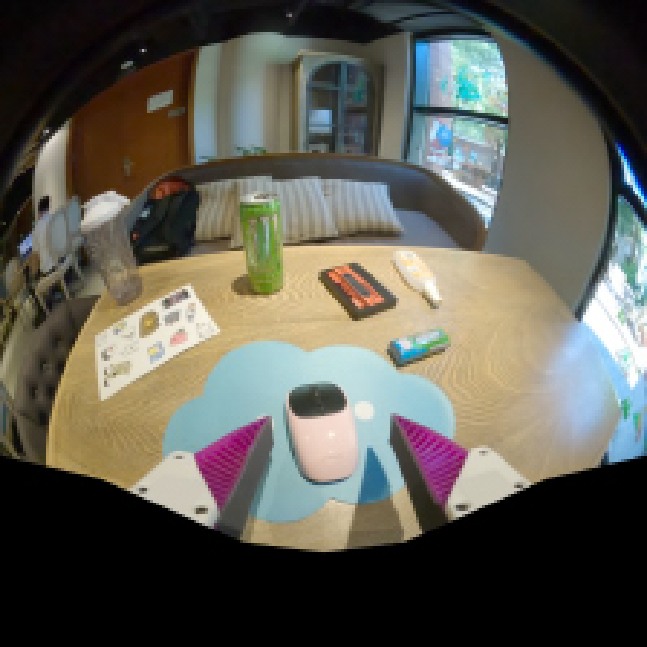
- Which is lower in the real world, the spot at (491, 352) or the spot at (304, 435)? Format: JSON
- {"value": "spot at (491, 352)"}
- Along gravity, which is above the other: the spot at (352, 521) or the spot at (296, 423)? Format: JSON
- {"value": "spot at (296, 423)"}
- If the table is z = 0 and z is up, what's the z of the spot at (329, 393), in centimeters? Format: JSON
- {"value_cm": 3.3}
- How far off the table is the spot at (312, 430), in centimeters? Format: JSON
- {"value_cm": 3.7}
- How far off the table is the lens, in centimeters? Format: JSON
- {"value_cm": 24.5}
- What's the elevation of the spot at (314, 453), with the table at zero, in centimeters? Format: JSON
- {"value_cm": 3.3}
